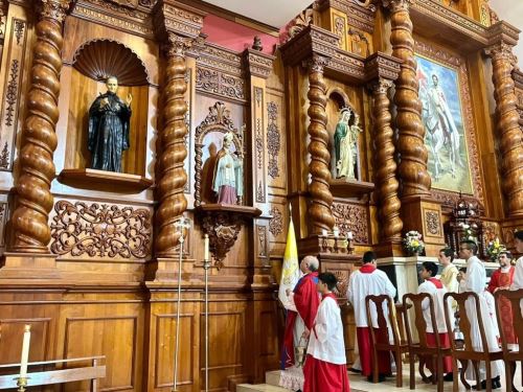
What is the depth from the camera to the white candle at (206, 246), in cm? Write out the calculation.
Opposite edges: (207, 233), (206, 261)
Actual size across the view ≈ 28.0 cm
Size in the image = sqrt((207 - 206)^2 + (261 - 233)^2) = 28 px
Focal length ≈ 470 px
Depth = focal length * actual size / size in the image = 470 * 28.0 / 28 = 470.0 cm
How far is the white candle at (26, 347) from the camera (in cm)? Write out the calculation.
Opposite edges: (28, 324), (22, 377)
Actual size across the view ≈ 28.5 cm
Size in the image = sqrt((28 - 22)^2 + (377 - 324)^2) = 53 px
Depth = focal length * actual size / size in the image = 470 * 28.5 / 53 = 252.7 cm
